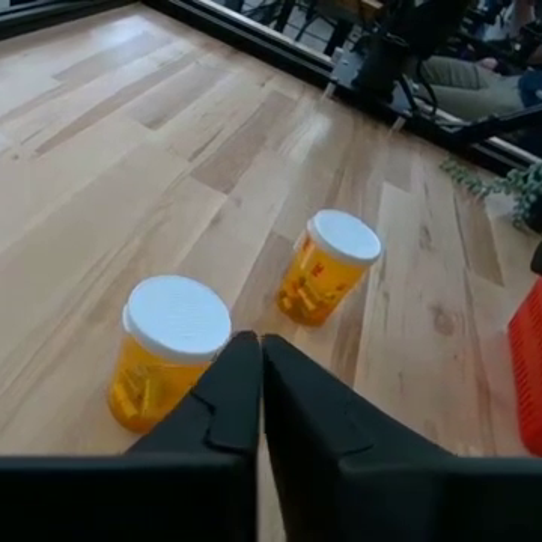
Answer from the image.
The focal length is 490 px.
the white cap at pixel column 175, row 310 left-right offset	1 inch to the left.
